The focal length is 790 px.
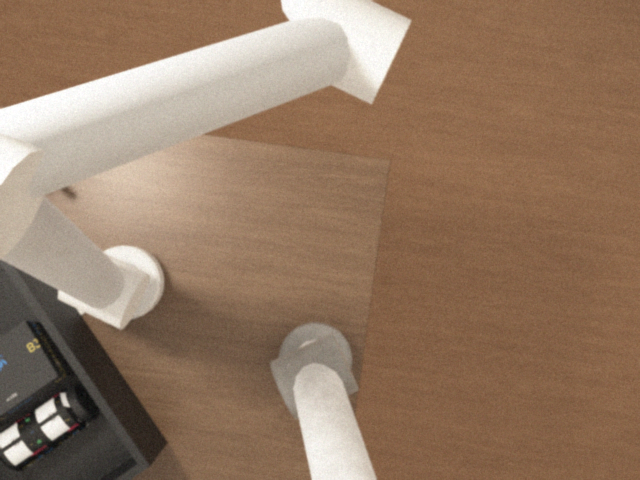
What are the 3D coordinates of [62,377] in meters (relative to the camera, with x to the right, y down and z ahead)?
(-0.352, 0.188, 1.076)

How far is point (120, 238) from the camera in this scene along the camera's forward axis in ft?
3.73

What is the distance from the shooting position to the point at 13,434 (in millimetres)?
1077

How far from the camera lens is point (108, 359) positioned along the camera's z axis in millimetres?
1125

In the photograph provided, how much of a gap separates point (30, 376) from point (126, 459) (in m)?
0.19

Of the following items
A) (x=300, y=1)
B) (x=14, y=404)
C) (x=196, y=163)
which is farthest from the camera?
(x=196, y=163)

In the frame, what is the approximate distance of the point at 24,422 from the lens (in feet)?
3.55

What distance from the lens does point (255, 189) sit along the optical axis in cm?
113.8

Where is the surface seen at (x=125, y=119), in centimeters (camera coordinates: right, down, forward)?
(-13.0, -8.1, 52.8)

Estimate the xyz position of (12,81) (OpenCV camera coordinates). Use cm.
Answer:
(-81.4, -41.9, 208.5)

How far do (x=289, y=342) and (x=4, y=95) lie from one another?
1.37 m

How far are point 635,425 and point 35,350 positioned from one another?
1.63m

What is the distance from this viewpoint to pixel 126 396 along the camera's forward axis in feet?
3.60

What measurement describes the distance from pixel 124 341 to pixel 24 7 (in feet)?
4.31

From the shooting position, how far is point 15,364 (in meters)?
1.06

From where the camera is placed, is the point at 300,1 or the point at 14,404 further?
the point at 14,404

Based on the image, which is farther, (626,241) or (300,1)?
(626,241)

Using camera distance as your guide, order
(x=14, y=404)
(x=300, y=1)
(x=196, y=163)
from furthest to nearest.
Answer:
(x=196, y=163)
(x=14, y=404)
(x=300, y=1)

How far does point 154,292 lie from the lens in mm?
1101

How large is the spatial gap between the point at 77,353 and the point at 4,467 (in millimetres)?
247

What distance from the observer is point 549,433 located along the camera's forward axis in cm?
208.7

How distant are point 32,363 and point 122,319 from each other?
0.562 ft

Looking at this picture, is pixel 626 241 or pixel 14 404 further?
pixel 626 241
